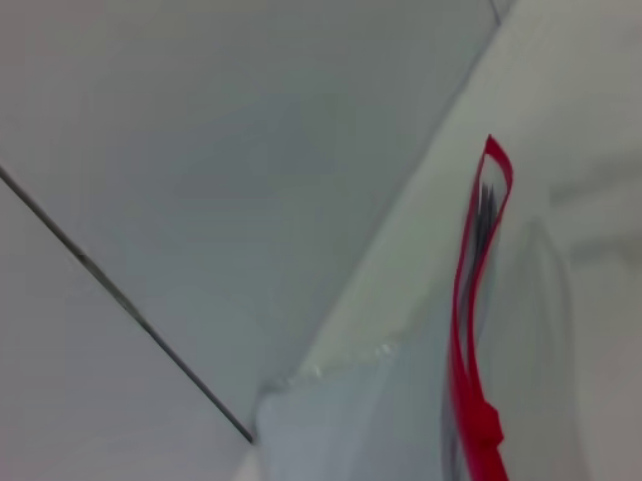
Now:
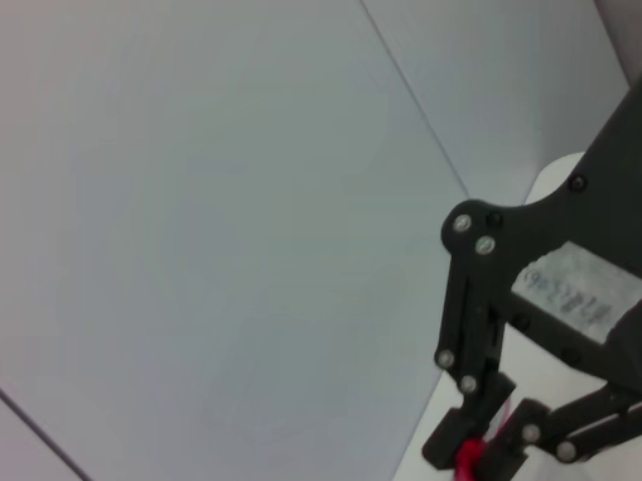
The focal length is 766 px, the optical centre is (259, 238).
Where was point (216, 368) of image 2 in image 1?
[194, 115]
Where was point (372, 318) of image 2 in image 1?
[368, 88]
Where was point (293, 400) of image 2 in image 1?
[277, 163]
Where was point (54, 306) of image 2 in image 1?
[7, 11]
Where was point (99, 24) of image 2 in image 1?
out of view
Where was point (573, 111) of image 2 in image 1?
out of view
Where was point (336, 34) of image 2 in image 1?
out of view
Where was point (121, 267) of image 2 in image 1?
out of view
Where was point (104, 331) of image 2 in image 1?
[66, 51]
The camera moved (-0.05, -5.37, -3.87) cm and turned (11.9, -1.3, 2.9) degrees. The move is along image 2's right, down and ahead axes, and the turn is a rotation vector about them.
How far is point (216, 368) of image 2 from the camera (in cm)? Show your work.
Match in image 1: (194, 115)
Lens distortion: small
With the camera's turn undone = (194, 115) rotated by (-11.9, 1.3, -2.9) degrees = (210, 278)
Shift in y = 278 − 368 = -90 px
Pixels from centre = 278 − 238 = 40 px
Depth = (focal length × move down − pixels from centre × move ahead) / shift = (766 × (-5.37) − 40 × (-3.87)) / (-90) = (-4113.42 − (-154.8)) / (-90) = -3958.62 / (-90) = 44.0 cm
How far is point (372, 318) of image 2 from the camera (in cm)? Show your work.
Match in image 1: (368, 88)
Lens distortion: small
With the camera's turn undone = (368, 88) rotated by (-11.9, 1.3, -2.9) degrees = (380, 243)
Shift in y = 243 − 318 = -75 px
Pixels from centre = 243 − 238 = 5 px
Depth = (focal length × move down − pixels from centre × move ahead) / shift = (766 × (-5.37) − 5 × (-3.87)) / (-75) = (-4113.42 − (-19.35)) / (-75) = -4094.07 / (-75) = 54.6 cm
